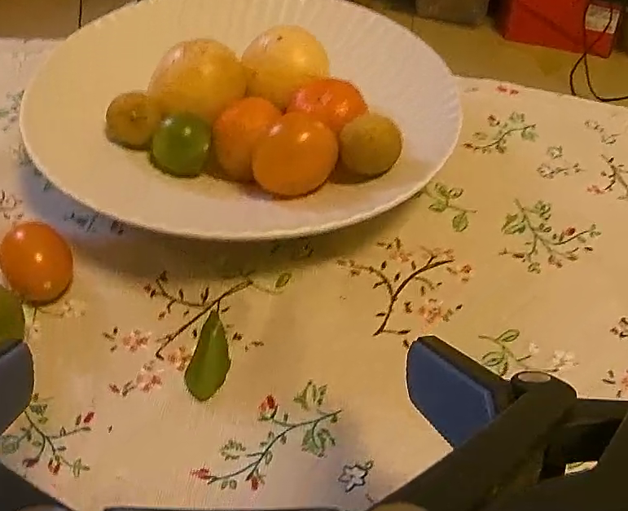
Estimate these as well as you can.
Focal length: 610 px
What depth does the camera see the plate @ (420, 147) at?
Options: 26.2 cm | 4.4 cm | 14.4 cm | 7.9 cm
26.2 cm

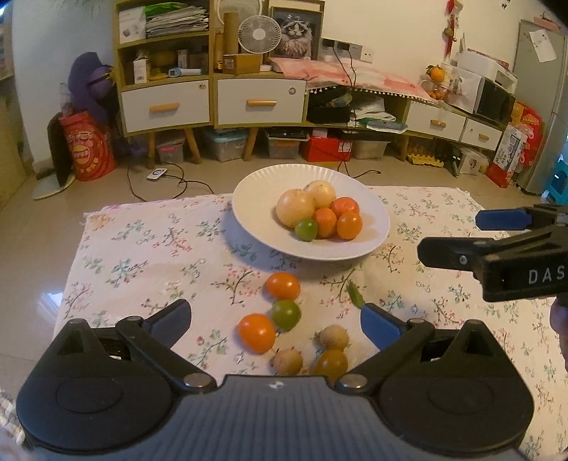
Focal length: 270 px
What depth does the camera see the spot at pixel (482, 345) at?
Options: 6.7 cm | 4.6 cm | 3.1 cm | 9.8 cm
6.7 cm

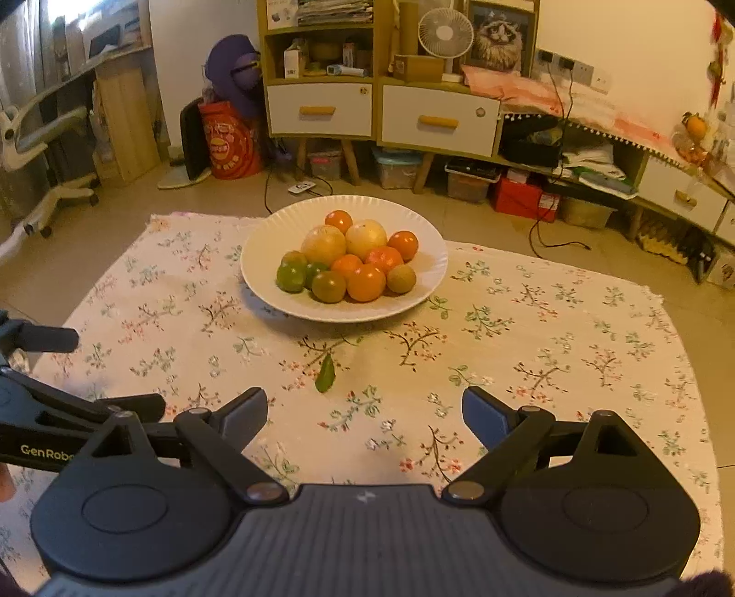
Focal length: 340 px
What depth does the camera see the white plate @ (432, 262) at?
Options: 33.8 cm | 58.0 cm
33.8 cm

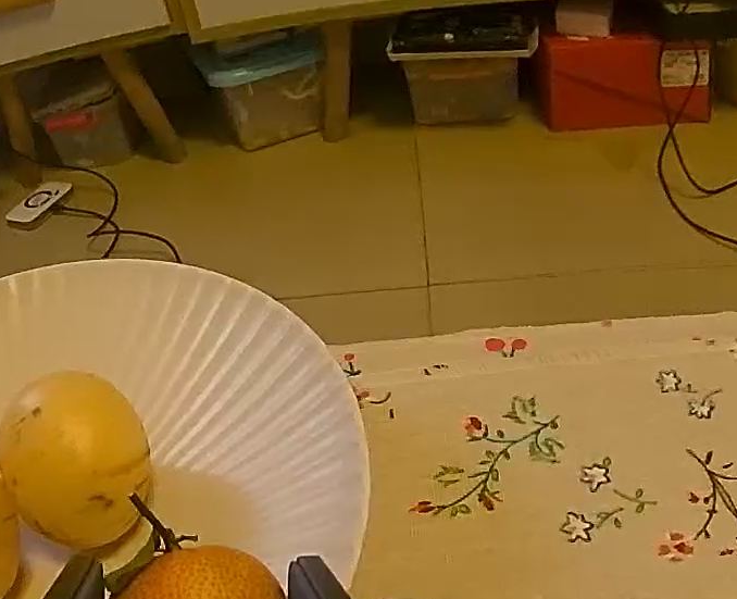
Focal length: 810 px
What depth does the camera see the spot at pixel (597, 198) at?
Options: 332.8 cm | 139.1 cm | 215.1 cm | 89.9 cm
89.9 cm

